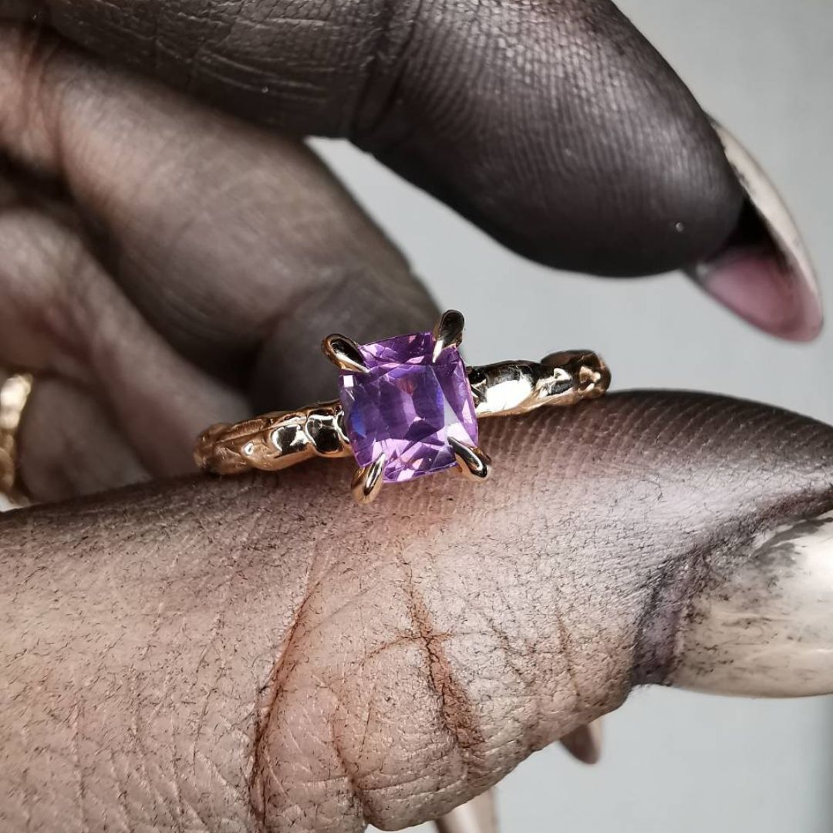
How much is the distance from the ring shank @ (331, 433) to the gold prong @ (448, 332)? Reply in plain English.
Answer: The estimated distance from the gold prong @ (448, 332) to the ring shank @ (331, 433) is 0.3 in.
